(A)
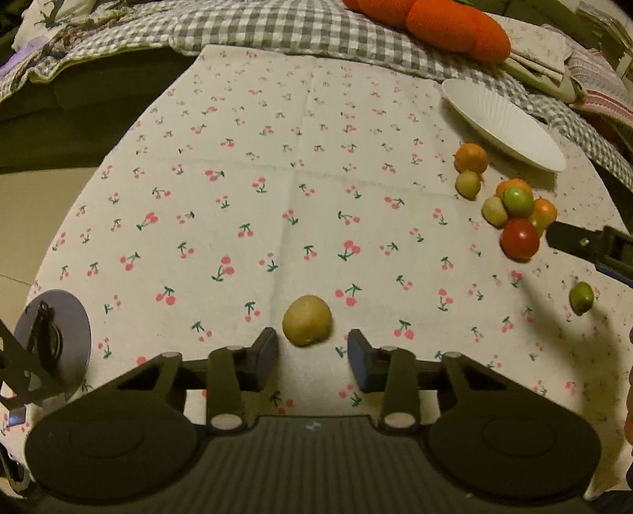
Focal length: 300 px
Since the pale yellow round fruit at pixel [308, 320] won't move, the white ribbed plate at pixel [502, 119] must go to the left in the image to meet it.
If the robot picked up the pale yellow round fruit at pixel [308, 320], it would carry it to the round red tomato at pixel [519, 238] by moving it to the right in the frame.
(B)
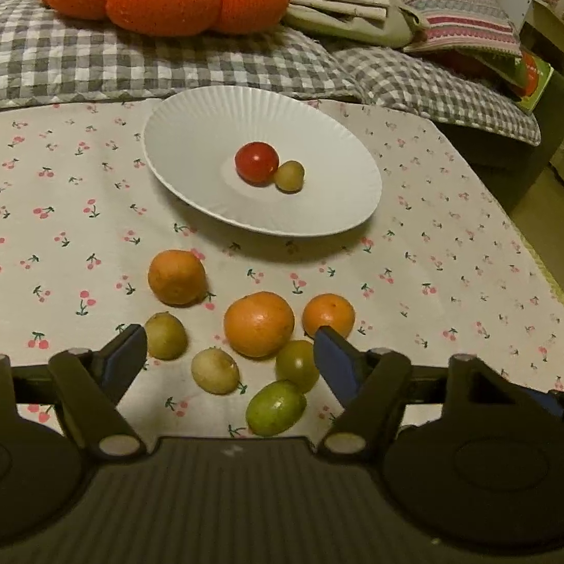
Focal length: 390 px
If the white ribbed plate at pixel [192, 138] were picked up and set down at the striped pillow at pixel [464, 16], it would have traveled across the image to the right.
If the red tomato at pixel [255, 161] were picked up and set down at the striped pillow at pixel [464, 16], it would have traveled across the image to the right.
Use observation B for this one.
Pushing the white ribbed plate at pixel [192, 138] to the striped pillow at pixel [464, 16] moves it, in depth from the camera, farther
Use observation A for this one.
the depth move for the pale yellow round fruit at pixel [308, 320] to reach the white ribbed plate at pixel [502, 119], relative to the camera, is farther
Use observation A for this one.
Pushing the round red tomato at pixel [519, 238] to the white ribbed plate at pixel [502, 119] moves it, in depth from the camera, farther
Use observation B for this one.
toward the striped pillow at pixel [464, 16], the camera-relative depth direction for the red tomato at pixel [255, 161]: farther
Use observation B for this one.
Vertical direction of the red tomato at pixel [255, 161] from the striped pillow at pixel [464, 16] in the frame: down
